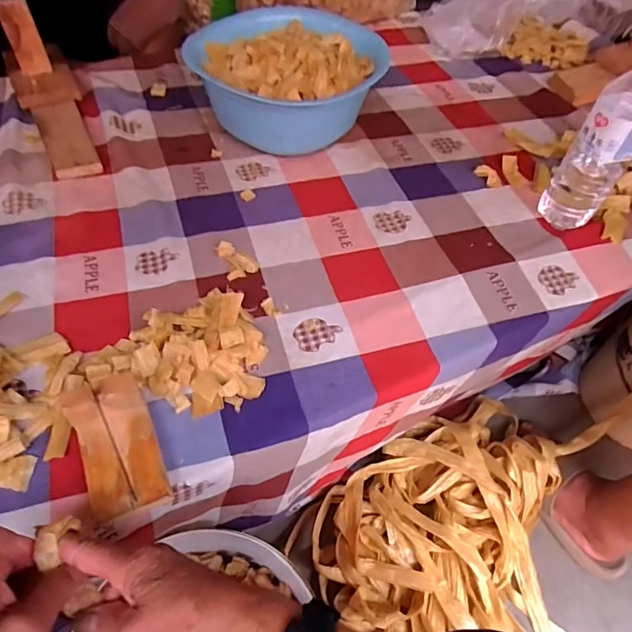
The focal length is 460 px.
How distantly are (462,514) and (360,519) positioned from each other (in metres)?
0.15

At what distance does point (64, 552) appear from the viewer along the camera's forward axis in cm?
28.4

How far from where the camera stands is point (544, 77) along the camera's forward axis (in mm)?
882

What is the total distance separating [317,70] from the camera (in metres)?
0.67

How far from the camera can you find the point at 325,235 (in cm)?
59.9

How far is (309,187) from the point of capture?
65.6cm

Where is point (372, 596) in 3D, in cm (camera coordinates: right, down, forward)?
(8.1, 40.3, 63.3)

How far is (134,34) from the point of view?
3.185 feet

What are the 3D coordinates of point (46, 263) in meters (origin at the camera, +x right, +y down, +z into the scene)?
(-0.318, -0.060, 0.541)

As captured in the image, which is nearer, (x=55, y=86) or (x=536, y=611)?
(x=536, y=611)

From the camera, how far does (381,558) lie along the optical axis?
0.64m

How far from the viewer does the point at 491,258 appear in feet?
1.92

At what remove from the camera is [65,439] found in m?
0.41

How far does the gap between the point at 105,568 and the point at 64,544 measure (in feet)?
0.12

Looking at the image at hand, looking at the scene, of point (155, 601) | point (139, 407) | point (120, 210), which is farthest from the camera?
point (120, 210)

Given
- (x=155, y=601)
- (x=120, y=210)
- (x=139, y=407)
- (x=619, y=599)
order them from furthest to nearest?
1. (x=619, y=599)
2. (x=120, y=210)
3. (x=139, y=407)
4. (x=155, y=601)

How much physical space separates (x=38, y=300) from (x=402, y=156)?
21.08 inches

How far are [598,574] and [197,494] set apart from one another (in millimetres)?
655

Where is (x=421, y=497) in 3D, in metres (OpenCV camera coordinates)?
(0.163, 0.280, 0.693)

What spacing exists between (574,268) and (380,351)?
28.2 cm

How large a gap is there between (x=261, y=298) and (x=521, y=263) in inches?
12.64

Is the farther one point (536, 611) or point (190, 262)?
point (536, 611)
